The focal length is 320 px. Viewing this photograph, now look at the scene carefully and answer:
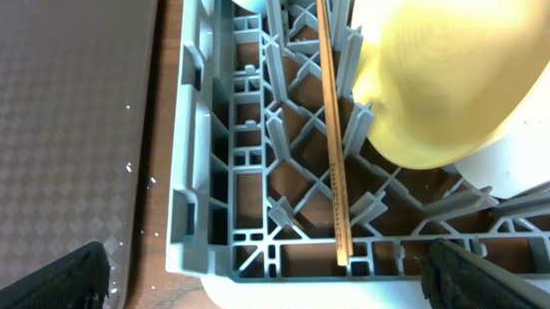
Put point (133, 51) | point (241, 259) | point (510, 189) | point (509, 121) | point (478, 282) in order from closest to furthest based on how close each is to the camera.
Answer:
point (478, 282), point (509, 121), point (510, 189), point (241, 259), point (133, 51)

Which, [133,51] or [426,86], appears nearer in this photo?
[426,86]

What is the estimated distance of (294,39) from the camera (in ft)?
1.01

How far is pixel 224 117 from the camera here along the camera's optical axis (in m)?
0.28

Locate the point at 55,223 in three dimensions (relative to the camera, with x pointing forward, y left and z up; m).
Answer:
(0.283, 0.200, -0.062)

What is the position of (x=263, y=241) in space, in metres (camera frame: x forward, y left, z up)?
(0.247, 0.009, -0.067)

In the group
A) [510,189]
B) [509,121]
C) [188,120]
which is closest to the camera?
[509,121]

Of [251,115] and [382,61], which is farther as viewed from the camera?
[251,115]

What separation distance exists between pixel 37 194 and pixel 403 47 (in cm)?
34.0

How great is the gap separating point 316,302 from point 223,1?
255 mm

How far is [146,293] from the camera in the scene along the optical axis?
10.21 inches

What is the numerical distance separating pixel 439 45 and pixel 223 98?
0.534 feet

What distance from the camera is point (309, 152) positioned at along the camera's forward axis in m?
0.28

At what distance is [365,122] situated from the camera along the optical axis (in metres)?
0.20

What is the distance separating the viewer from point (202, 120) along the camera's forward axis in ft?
0.75

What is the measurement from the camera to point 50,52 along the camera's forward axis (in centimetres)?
34.1

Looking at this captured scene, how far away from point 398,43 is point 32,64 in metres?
0.37

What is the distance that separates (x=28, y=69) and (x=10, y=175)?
120 millimetres

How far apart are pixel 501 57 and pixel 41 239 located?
1.187 ft

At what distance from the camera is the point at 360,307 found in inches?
8.70

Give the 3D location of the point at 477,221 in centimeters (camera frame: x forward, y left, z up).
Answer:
(24.8, -15.2, -5.0)

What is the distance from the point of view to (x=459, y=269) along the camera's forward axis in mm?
85
